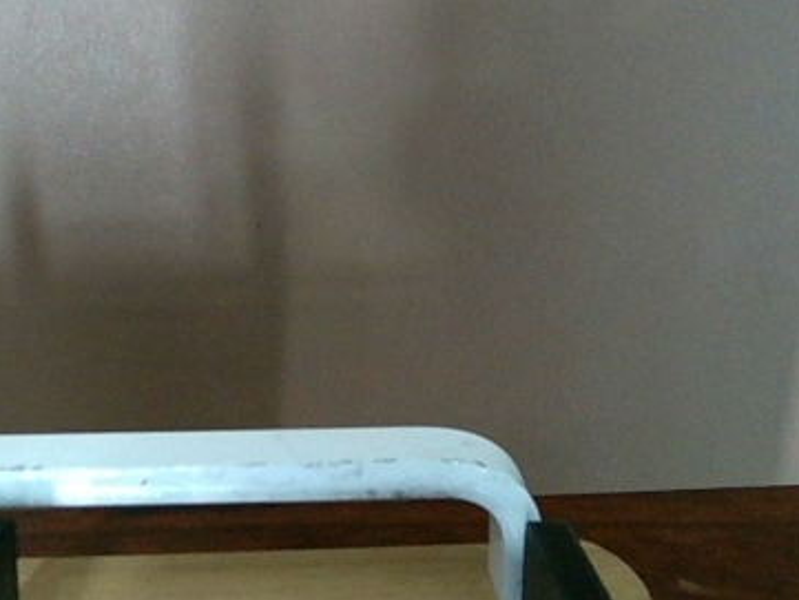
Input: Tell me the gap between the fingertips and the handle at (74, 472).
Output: Approximately 4.3cm
